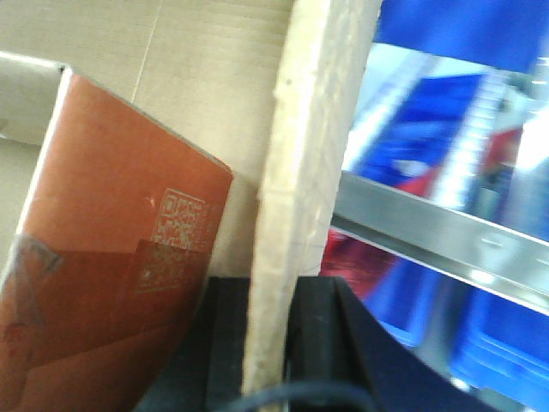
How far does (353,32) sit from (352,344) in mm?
81

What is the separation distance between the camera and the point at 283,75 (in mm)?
74

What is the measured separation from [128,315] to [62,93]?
0.199 ft

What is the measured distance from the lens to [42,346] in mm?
84

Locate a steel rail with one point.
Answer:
(429, 241)

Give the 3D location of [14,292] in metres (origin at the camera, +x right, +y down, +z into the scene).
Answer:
(-0.045, 0.017, 0.074)

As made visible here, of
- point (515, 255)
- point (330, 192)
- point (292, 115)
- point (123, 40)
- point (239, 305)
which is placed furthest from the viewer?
point (515, 255)

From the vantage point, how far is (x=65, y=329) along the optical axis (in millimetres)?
90

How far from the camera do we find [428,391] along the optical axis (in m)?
0.065

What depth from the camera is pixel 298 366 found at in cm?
7.7

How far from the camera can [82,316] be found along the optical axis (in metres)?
0.094

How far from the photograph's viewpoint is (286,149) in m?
0.071

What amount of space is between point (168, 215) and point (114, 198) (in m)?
0.026

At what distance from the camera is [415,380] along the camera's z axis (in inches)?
2.70

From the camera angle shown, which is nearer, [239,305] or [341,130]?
[239,305]

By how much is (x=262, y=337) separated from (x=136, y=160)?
0.054 meters

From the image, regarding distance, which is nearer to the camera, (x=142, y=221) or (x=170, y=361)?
(x=170, y=361)

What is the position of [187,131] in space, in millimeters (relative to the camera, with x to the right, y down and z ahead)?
(-56, -38, 270)
